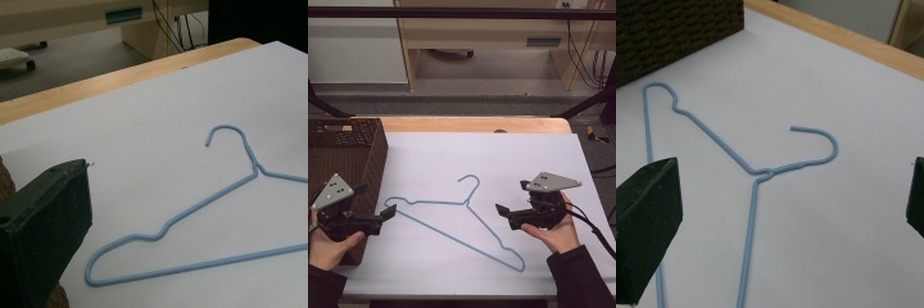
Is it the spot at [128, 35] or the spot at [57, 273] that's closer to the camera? The spot at [57, 273]
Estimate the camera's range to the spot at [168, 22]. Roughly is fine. Approx. 1.56 m
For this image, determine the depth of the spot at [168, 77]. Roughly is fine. Approx. 0.50 m
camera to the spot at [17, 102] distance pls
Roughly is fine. Approx. 0.48 m
